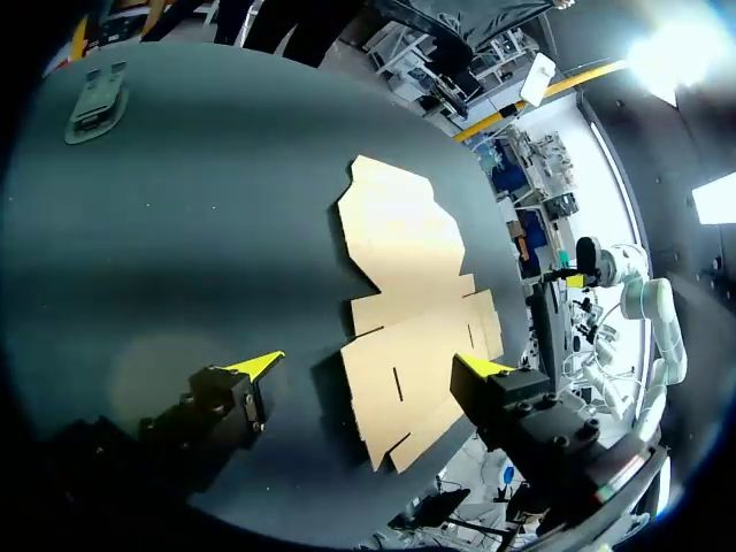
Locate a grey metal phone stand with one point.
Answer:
(99,101)

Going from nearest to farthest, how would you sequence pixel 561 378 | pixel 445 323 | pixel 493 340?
pixel 445 323 → pixel 493 340 → pixel 561 378

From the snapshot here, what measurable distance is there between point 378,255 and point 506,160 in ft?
14.824

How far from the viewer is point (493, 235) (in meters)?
0.603

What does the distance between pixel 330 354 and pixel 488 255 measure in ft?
1.512

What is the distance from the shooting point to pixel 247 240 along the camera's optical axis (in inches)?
7.22

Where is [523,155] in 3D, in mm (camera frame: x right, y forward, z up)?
(2698, 3295, 2009)

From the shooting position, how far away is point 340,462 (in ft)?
0.587

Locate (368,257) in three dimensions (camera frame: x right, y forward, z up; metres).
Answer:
(-0.002, 0.266, 0.014)

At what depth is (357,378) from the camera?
215 mm

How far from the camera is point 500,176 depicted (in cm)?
363.9

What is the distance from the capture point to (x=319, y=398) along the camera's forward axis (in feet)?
0.620

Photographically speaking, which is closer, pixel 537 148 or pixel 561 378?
pixel 561 378

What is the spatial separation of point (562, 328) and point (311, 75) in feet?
7.160

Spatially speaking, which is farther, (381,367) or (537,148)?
(537,148)

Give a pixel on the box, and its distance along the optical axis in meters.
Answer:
[414, 309], 0.296 meters

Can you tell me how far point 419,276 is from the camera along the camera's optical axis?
0.319 meters

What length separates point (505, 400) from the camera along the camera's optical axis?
0.202ft

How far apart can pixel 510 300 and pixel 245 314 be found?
628 mm
